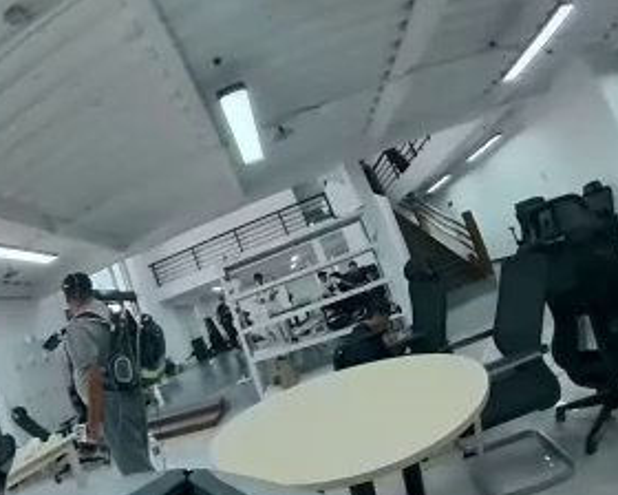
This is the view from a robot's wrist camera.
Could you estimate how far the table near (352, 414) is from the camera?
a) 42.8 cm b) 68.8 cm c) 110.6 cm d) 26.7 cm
c
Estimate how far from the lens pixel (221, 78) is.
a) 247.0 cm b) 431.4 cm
a
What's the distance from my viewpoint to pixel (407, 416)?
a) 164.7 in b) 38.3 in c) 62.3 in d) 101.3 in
b
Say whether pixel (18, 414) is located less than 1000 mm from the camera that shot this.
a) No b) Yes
a
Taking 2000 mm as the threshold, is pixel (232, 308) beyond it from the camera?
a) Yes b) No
a
